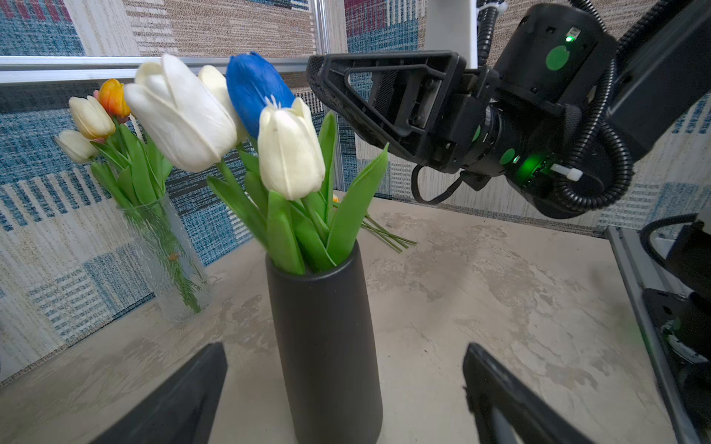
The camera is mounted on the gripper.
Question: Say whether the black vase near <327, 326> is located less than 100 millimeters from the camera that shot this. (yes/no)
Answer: No

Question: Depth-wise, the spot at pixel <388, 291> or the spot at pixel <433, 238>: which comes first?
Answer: The spot at pixel <388, 291>

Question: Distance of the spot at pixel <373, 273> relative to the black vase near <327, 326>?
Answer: 327 millimeters

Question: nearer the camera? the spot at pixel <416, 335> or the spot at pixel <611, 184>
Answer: The spot at pixel <611, 184>

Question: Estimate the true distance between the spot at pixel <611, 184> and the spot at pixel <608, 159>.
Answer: 20 millimeters

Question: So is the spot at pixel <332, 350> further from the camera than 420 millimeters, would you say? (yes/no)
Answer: No

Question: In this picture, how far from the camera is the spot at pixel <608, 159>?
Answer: 205 millimeters

